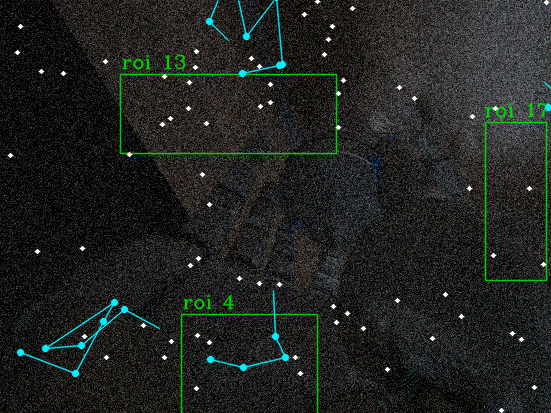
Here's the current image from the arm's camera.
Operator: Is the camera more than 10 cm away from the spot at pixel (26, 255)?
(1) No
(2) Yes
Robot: (2) Yes
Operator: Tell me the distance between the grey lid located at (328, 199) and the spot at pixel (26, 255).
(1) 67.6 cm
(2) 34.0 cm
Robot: (2) 34.0 cm
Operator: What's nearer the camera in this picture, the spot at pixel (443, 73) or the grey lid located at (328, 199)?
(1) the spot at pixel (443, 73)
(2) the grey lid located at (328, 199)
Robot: (2) the grey lid located at (328, 199)
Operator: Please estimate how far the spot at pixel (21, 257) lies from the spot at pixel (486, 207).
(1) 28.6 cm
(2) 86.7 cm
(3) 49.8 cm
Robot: (3) 49.8 cm
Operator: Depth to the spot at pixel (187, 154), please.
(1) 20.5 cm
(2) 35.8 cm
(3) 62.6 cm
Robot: (2) 35.8 cm
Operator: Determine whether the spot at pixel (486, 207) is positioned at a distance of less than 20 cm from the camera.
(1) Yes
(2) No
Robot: (2) No
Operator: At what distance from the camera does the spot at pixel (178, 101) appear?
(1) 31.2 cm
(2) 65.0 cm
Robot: (1) 31.2 cm
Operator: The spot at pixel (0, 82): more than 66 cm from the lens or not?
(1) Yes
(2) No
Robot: (2) No
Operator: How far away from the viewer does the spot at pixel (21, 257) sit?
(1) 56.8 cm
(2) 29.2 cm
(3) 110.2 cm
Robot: (2) 29.2 cm
